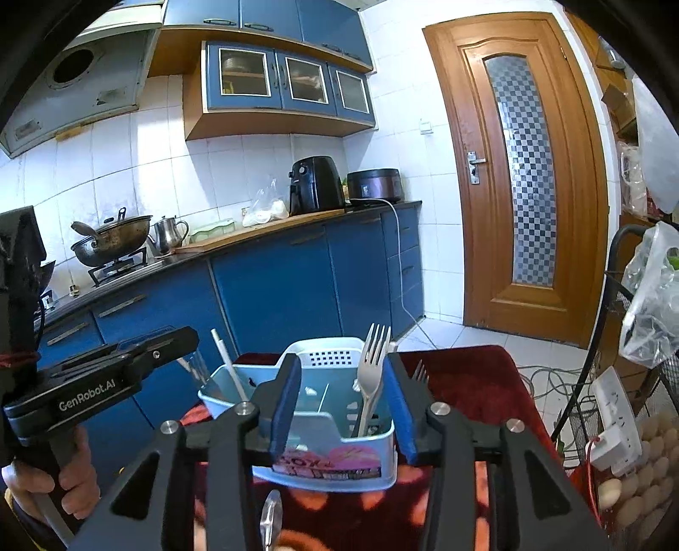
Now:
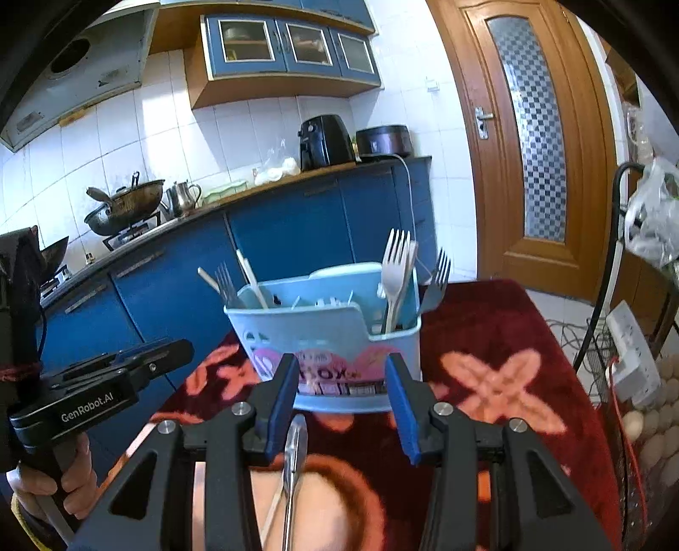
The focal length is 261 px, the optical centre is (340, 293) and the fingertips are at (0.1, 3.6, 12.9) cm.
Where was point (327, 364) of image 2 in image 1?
[301, 456]
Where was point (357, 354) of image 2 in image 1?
[329, 451]
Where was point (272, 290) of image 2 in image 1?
[247, 373]
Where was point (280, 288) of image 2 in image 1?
[255, 373]
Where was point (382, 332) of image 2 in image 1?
[355, 432]
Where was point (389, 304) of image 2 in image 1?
[365, 402]
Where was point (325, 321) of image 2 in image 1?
[298, 424]
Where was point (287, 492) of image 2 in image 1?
out of view
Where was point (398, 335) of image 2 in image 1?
[371, 438]
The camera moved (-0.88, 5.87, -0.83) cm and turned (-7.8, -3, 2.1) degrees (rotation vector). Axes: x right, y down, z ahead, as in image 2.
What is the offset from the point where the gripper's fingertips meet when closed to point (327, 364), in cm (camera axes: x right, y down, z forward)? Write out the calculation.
Same point in image 1: (301, 456)
Lens distortion: too large to triangulate
Depth by eye ≈ 24.1 cm
Right of the camera = (x − centre x) × depth / focal length = (327 − 340) × 24.1 / 261 = -1.2 cm
Down from the camera = (y − centre y) × depth / focal length = (364 − 293) × 24.1 / 261 = 6.6 cm
From the fingertips = (right, down, depth) − fingertips = (-1.2, 6.6, 24.1) − (0.1, 3.6, 12.9) = (-1.3, 3.0, 11.2) cm
If I closed now, would that point be between the fingertips? no
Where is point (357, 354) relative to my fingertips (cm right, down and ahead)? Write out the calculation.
Same point in image 1: (329, 451)
Lens distortion: too large to triangulate
Depth by eye ≈ 23.1 cm
Right of the camera = (x − centre x) × depth / focal length = (357 − 340) × 23.1 / 261 = 1.5 cm
Down from the camera = (y − centre y) × depth / focal length = (354 − 293) × 23.1 / 261 = 5.4 cm
From the fingertips = (right, down, depth) − fingertips = (1.5, 5.4, 23.1) − (0.1, 3.6, 12.9) = (1.4, 1.8, 10.2) cm
If I closed now, would that point be between the fingertips? no
